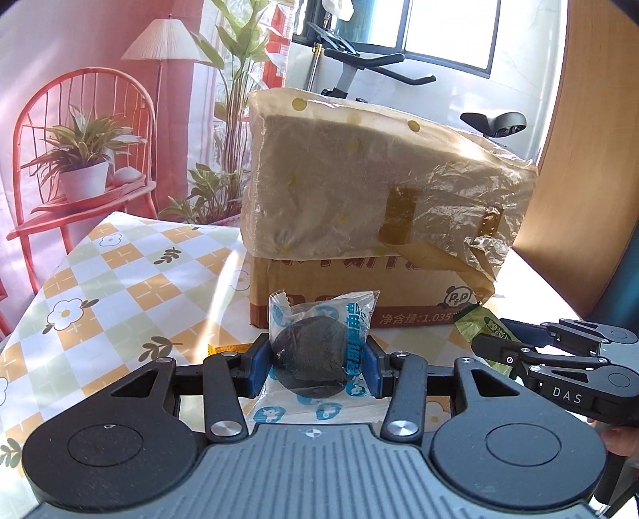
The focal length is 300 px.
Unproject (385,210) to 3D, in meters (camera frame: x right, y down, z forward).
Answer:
(0.058, -0.050, 0.240)

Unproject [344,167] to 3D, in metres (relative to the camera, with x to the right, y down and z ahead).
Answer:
(0.022, -0.078, 0.215)

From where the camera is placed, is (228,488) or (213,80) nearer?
(228,488)

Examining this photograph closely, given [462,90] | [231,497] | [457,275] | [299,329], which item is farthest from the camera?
[462,90]

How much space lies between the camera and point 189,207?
0.874 m

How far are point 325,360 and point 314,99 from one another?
173 mm

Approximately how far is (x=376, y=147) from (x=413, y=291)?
16.0 cm

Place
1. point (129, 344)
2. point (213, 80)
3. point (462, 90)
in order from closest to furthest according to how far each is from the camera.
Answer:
point (129, 344) < point (213, 80) < point (462, 90)

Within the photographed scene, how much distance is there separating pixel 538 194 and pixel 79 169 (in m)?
1.086

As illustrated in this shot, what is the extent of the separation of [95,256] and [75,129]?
0.391 m

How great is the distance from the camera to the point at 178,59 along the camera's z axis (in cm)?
57.9

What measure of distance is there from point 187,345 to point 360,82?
1.434 meters

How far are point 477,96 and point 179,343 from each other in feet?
4.335

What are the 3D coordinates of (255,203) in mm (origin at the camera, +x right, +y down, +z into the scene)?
(-46, -52, 227)

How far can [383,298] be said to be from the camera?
0.991 feet

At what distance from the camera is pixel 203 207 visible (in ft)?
3.011

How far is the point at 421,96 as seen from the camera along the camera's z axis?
3.596 ft

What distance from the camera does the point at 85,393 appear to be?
0.197m

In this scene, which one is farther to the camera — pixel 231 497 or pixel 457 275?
pixel 457 275

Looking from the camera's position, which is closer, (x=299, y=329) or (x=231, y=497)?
(x=231, y=497)

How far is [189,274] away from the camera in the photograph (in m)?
0.365

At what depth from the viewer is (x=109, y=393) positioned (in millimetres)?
67

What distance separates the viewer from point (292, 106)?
0.188 m
